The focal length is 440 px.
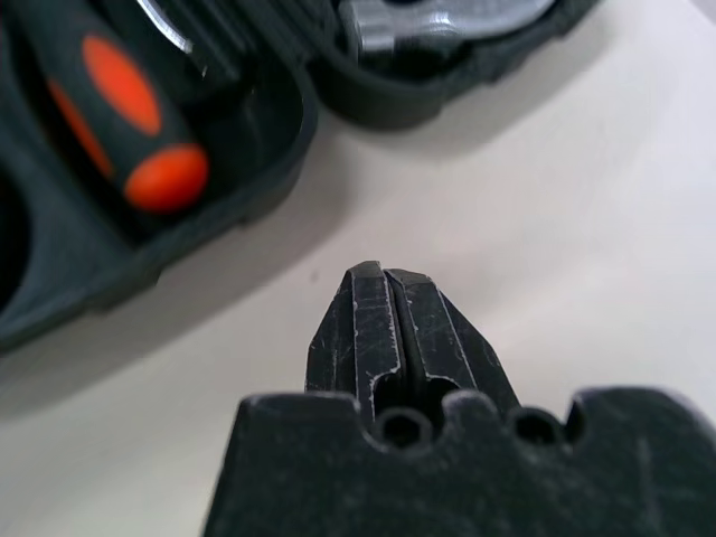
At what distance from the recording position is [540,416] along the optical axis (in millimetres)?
61

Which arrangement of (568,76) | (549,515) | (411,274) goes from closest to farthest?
(549,515) → (411,274) → (568,76)

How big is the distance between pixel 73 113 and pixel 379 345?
0.107 m

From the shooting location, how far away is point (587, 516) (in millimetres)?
47

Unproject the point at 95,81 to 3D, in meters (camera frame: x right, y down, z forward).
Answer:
(-0.069, -0.050, 0.120)

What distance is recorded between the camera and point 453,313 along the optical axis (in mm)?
78

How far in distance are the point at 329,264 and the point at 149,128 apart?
61mm

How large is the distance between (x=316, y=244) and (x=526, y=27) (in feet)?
0.333

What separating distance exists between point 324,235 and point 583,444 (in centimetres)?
8.9

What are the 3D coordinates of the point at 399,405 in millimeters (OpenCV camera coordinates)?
(7, 21, 67)

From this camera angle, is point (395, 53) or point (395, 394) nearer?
point (395, 394)

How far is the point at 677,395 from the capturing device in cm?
6.2

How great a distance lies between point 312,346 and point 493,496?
0.036 m

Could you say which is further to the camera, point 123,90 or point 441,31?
point 441,31

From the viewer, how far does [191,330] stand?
0.390ft

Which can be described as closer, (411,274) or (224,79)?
(411,274)

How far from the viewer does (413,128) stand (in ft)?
0.483

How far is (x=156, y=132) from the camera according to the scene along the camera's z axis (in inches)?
4.63

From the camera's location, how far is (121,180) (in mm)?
116

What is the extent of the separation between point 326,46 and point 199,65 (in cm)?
3.9

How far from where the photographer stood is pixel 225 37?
0.442 feet

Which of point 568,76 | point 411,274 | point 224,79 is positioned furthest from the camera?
point 568,76

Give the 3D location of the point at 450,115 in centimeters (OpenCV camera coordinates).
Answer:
(3.3, -5.0, 14.9)
